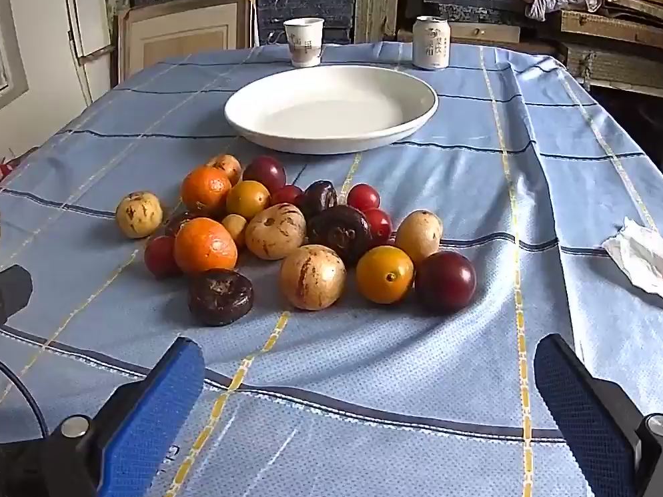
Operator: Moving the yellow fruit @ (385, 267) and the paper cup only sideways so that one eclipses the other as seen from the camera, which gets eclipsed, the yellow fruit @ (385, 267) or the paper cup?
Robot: the paper cup
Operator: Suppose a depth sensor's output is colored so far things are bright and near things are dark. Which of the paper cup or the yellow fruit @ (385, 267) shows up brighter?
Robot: the paper cup
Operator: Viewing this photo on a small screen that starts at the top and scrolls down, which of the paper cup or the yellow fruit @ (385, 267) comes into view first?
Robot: the paper cup
